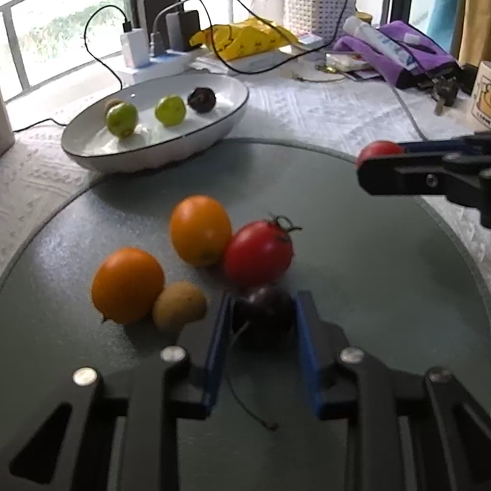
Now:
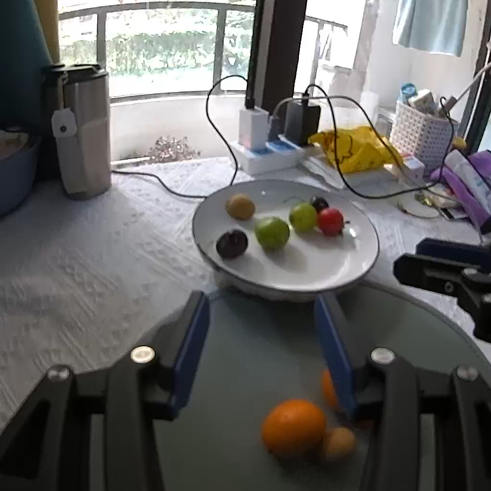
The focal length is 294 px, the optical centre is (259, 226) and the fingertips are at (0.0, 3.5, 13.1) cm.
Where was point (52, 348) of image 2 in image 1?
out of view
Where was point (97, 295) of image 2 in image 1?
out of view
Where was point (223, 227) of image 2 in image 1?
[94, 130]
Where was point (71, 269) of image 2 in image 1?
out of view
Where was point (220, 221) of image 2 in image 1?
[91, 126]
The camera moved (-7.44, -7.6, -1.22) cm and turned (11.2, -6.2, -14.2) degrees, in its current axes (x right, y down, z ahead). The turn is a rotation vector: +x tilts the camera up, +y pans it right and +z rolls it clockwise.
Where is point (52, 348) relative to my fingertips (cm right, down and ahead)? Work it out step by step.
In image 1: out of view, so can't triangulate
Depth by eye: about 16.7 cm
Right of the camera: about -15.6 cm
Down from the camera: about 9.2 cm
Offset = (right, down, depth) - fingertips = (-15.6, 9.2, 16.7) - (0.0, 3.5, 13.1) = (-15.6, 5.7, 3.6) cm
Would closing now pinch that exact spot? no
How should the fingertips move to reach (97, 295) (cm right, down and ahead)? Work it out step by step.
In image 1: out of view, so can't triangulate
Depth by eye: about 21.7 cm
Right of the camera: about -13.7 cm
Down from the camera: about 5.8 cm
Offset = (right, down, depth) - fingertips = (-13.7, 5.8, 21.7) - (0.0, 3.5, 13.1) = (-13.7, 2.3, 8.6) cm
Would closing now pinch that exact spot? no
